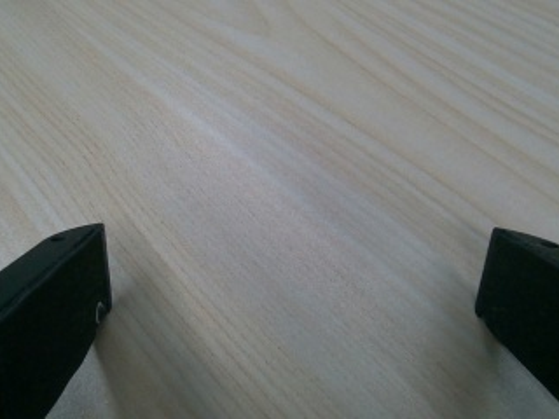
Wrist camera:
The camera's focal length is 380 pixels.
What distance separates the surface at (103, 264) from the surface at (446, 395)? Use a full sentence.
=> The 3D distance between the surface at (103, 264) and the surface at (446, 395) comes to 82 mm.
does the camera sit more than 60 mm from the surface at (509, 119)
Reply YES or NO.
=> YES.
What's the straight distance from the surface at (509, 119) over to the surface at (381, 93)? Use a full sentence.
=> The actual distance between the surface at (509, 119) and the surface at (381, 93) is close to 42 mm.
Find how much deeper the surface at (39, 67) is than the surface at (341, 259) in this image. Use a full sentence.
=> Measured from the camera, the surface at (39, 67) sits behind the surface at (341, 259) by 27 mm.
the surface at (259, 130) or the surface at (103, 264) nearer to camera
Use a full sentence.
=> Of the surface at (103, 264) and the surface at (259, 130), the one nearer the lens is the surface at (103, 264).
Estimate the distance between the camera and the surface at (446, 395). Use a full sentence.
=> From the lens, the surface at (446, 395) is about 90 mm away.
